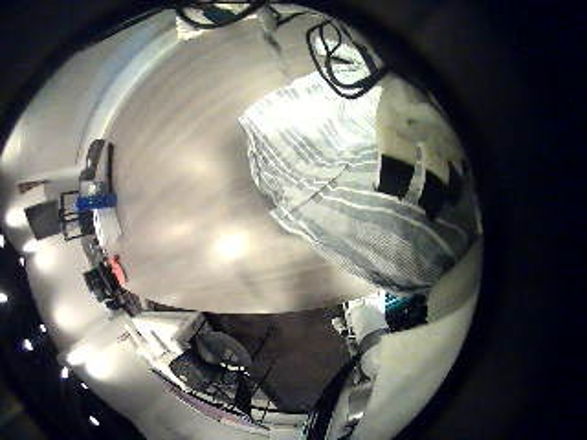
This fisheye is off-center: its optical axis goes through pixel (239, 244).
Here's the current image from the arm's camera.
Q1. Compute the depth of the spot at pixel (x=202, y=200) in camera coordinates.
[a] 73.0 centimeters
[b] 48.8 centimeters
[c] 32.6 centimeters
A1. c

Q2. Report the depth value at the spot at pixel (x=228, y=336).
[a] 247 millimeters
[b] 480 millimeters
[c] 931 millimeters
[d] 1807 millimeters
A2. c

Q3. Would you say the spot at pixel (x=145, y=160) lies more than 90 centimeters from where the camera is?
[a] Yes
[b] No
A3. b

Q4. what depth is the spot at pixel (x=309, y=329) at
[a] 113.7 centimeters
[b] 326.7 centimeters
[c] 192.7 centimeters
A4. a

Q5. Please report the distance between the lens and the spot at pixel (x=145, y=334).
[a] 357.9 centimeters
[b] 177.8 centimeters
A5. b

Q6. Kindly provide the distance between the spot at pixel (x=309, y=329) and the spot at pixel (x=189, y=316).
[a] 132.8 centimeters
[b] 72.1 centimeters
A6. a

